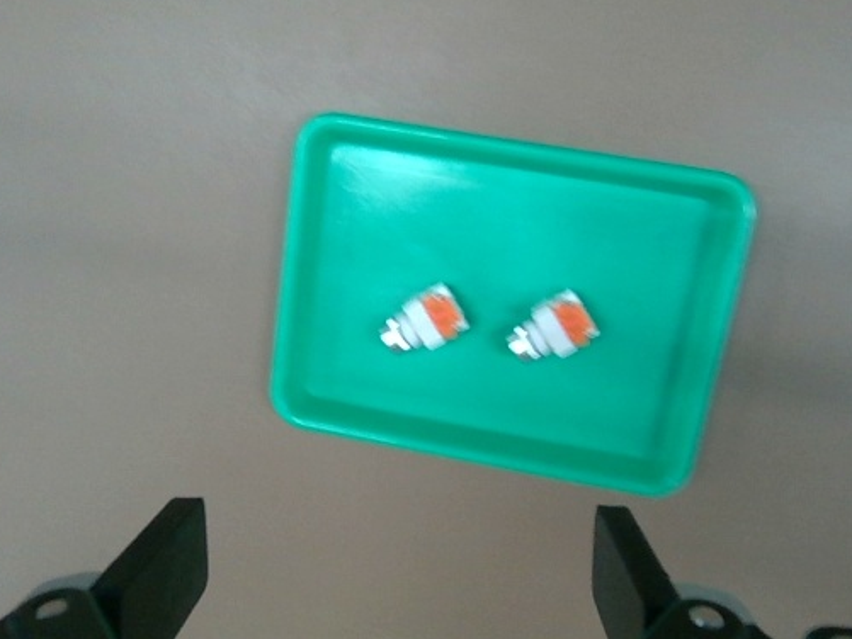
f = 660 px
[request] Up or down, and how much, to bring the fingers in line with the smooth green tray at (400,209) in the wrist camera picture (centimetres)?
[reply] up: 9.7
[request] Would a 30 centimeters advance of the TCP along its approach vector fall short of the smooth green tray at (400,209)?
[reply] Yes
[request] Is the smooth green tray at (400,209) left or right of the gripper, and by how much (centimetres)?
[reply] left: 2.3
